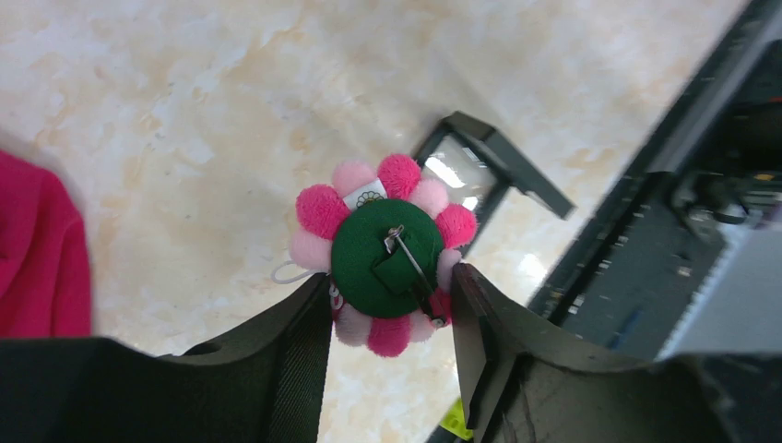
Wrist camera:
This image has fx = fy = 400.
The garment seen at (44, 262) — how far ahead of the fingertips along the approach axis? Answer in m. 0.022 m
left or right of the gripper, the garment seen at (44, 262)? left
